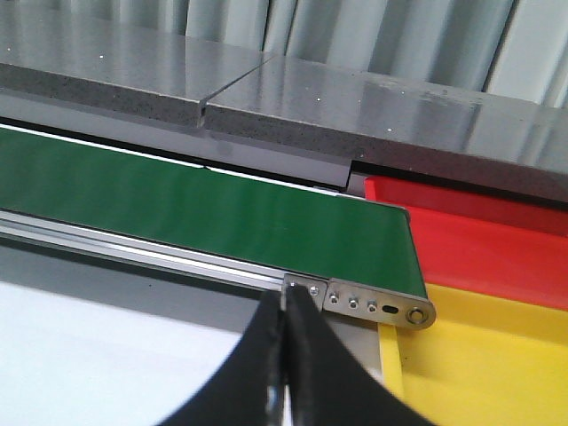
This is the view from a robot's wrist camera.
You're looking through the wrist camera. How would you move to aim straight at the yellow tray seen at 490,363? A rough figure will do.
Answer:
17 centimetres right / 18 centimetres down
